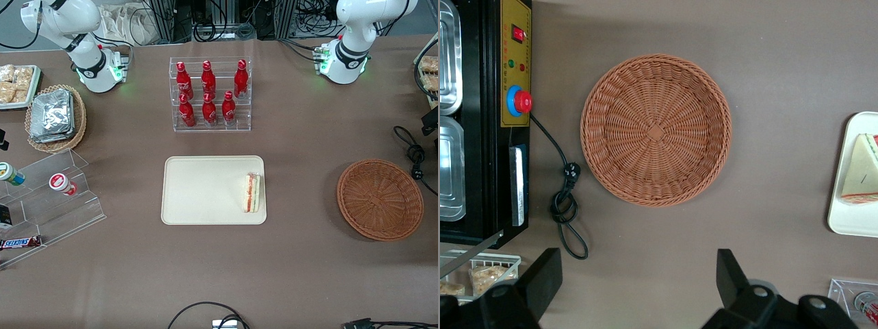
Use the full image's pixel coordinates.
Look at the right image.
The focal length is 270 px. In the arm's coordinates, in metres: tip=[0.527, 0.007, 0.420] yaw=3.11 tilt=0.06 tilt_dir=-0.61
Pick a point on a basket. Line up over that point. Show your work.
Basket: at (656, 130)
Where the gripper would land: (663, 167)
Error right in the picture ≈ -0.015 m
Error up in the picture ≈ 0.078 m
Picture right, in the arm's axes = (cos(yaw), sin(yaw)) = (cos(3.11), sin(3.11)) = (-1.000, 0.032)
Picture up, in the arm's axes = (-sin(yaw), cos(yaw)) = (-0.032, -1.000)
Move = error right * picture right + error up * picture up = -0.015 * (-1.000, 0.032) + 0.078 * (-0.032, -1.000) = (0.013, -0.078) m
Goal = tip + move = (0.527, 0.007) + (0.013, -0.078) = (0.540, -0.071) m
Distance to move = sqrt(0.013^2 + (-0.078)^2) = 0.079 m
Already lined up (within 0.02 m)? 0.079 >= 0.02, so no
